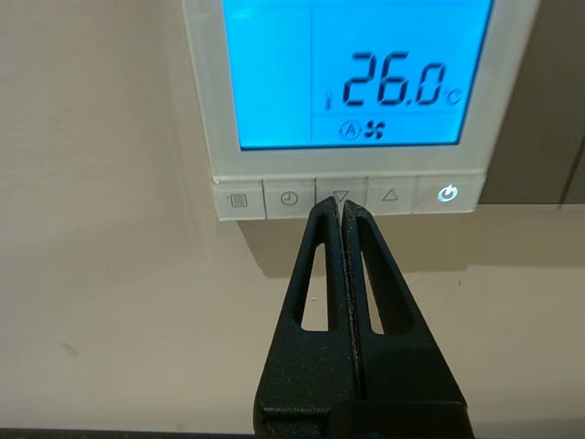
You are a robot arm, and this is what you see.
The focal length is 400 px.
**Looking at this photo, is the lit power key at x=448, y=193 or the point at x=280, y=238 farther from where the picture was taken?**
the point at x=280, y=238

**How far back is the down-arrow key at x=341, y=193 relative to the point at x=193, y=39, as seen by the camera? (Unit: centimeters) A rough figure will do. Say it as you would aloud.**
three centimetres

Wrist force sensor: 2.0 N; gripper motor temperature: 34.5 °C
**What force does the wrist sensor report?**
2.0 N

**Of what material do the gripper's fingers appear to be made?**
The gripper's fingers appear to be made of plastic.

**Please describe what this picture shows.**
A black two-fingered gripper is positioned in front of a wall-mounted thermostat with a bright blue display reading 26.0 °C and a row of buttons beneath it.

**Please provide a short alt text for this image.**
Black gripper at a wall thermostat

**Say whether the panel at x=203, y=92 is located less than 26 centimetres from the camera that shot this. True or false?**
true

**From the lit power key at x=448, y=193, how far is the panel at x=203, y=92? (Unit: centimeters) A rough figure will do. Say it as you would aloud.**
eight centimetres

